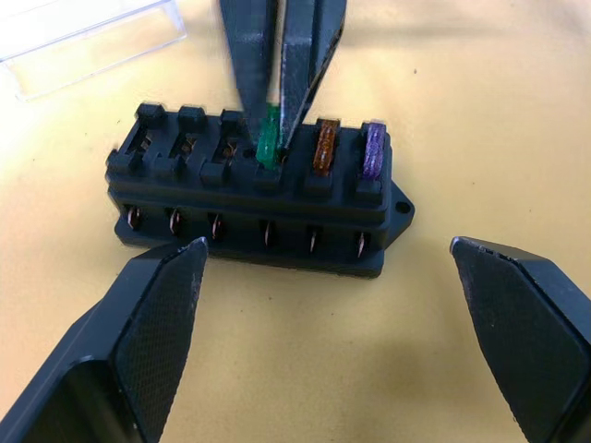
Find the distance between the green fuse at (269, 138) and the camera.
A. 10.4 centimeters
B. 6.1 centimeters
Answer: A. 10.4 centimeters
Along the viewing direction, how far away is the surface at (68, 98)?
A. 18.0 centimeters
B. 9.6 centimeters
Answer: A. 18.0 centimeters
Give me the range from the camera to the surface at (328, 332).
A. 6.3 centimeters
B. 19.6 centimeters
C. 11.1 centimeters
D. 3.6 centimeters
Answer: C. 11.1 centimeters
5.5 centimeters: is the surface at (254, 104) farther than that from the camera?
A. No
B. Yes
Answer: B. Yes
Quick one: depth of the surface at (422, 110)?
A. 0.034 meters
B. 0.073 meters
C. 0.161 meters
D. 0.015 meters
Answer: C. 0.161 meters
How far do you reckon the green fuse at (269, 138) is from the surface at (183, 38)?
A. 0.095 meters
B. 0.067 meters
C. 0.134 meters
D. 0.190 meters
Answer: C. 0.134 meters
